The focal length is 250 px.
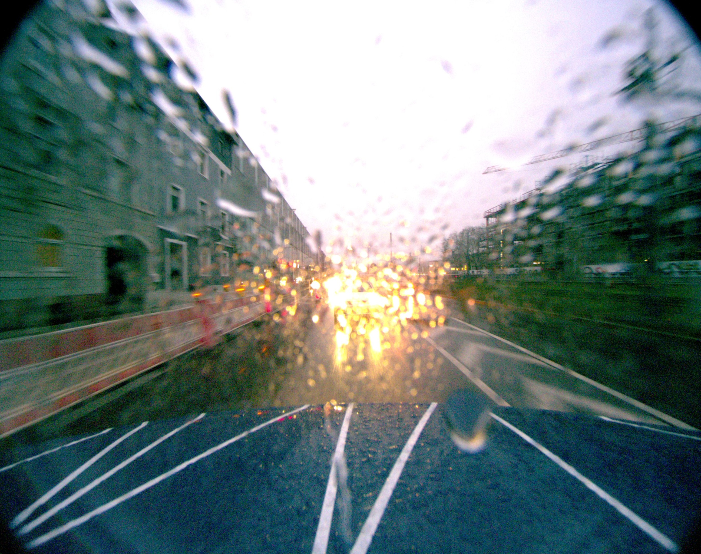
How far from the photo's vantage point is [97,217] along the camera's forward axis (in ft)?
35.4

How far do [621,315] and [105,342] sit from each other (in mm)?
13663

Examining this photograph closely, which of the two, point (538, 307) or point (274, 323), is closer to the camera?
point (274, 323)

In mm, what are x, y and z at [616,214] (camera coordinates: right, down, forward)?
(44545, -10985, 41492)

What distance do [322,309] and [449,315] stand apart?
1217 cm

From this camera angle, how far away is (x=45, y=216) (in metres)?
8.92

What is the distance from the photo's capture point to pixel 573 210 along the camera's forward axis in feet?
157

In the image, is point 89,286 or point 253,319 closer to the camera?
point 253,319

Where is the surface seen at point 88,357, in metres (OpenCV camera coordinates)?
(-3.39, 1.00, 3.17)

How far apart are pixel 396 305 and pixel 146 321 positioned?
10.0 metres

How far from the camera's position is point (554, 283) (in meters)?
29.7

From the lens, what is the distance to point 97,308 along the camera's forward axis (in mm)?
10746

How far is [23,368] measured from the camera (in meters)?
2.53

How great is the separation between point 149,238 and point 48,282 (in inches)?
209

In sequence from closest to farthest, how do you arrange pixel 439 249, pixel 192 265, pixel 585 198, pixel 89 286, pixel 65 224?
pixel 65 224 < pixel 89 286 < pixel 192 265 < pixel 439 249 < pixel 585 198

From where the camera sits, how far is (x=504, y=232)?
66463 millimetres

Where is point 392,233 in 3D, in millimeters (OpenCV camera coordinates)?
(7714, -8936, 47377)

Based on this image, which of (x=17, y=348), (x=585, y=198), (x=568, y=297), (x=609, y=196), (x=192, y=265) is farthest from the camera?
(x=585, y=198)

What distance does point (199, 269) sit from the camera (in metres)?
18.6

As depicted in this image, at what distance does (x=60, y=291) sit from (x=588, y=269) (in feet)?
200

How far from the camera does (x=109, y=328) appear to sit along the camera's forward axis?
647 centimetres

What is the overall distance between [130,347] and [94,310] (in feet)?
33.7

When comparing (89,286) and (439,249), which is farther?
(439,249)
